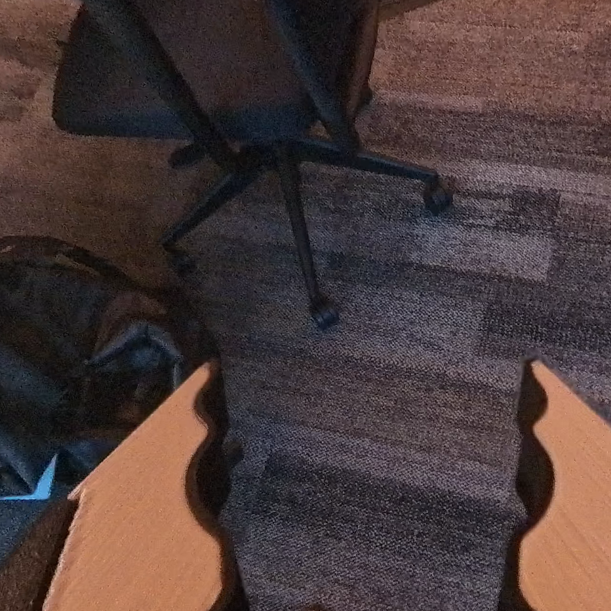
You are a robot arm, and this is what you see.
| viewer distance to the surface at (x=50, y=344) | 1032 millimeters |
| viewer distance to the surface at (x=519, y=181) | 1291 millimeters |
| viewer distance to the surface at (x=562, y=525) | 73 millimeters |
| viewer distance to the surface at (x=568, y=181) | 1256 millimeters |
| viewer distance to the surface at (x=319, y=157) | 1250 millimeters |
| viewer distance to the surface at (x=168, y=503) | 85 millimeters |
